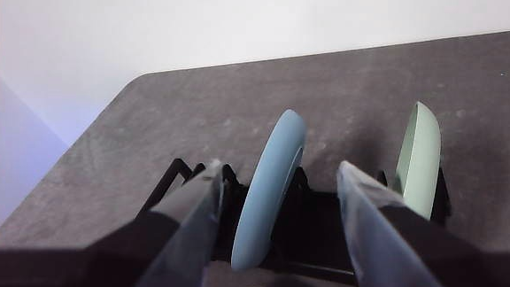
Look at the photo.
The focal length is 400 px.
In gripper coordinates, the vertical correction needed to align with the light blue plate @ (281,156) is 0.131 m down.
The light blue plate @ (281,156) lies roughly 0.276 m from the fingertips.
